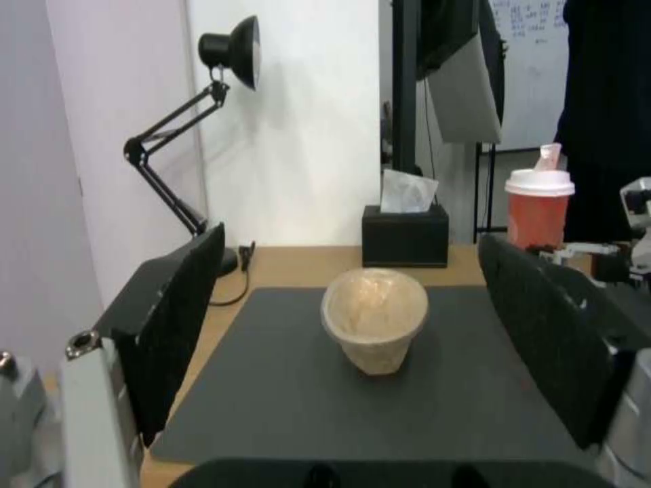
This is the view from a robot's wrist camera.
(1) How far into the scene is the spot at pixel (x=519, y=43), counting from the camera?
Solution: approximately 2508 millimeters
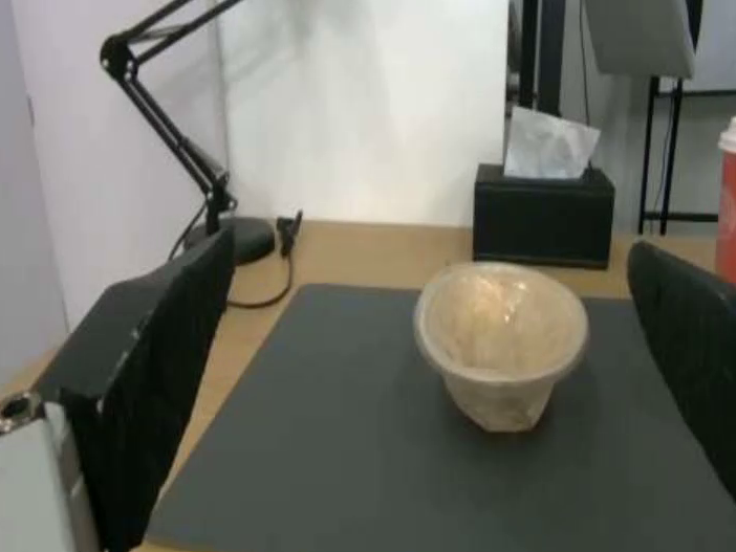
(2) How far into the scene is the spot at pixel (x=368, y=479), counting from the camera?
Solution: approximately 403 millimeters
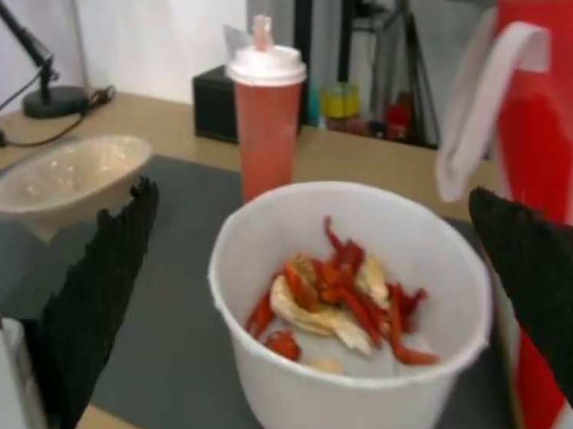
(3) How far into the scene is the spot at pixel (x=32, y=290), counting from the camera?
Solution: approximately 76 millimeters
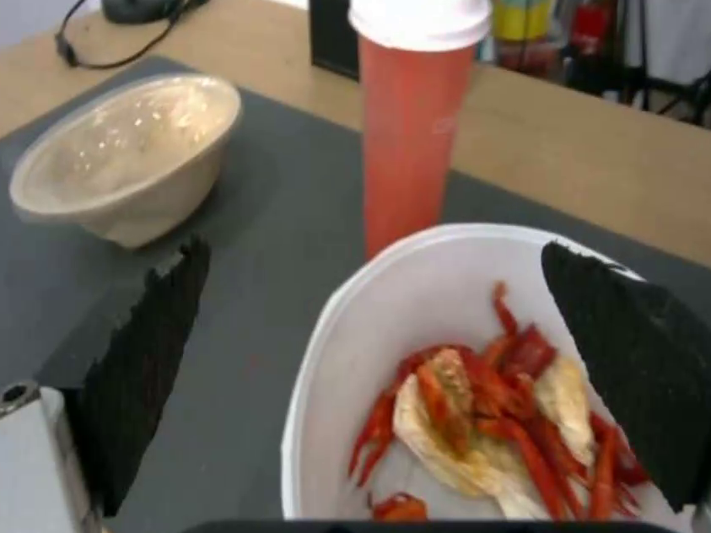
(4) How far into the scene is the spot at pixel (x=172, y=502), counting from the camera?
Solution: approximately 262 millimeters
